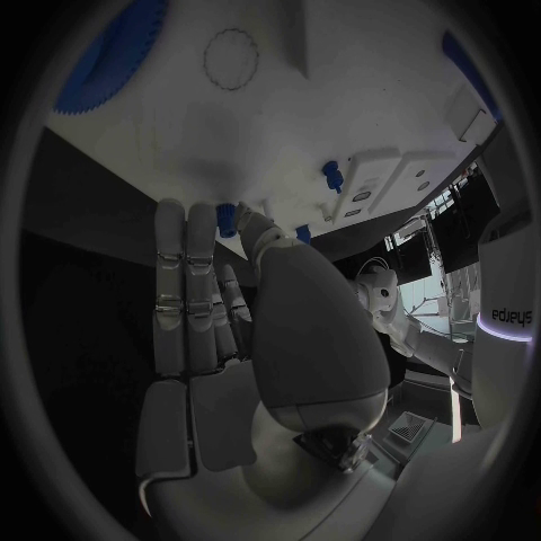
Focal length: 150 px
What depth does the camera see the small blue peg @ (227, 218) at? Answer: 12.3 cm
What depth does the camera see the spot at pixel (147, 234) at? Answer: 12.8 cm
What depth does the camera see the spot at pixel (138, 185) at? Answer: 7.3 cm
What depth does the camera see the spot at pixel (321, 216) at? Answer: 19.6 cm
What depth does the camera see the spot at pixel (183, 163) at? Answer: 7.6 cm
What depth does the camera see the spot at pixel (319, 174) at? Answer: 11.7 cm
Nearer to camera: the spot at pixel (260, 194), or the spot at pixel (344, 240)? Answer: the spot at pixel (260, 194)
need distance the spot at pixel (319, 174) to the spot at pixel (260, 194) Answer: 5.4 cm
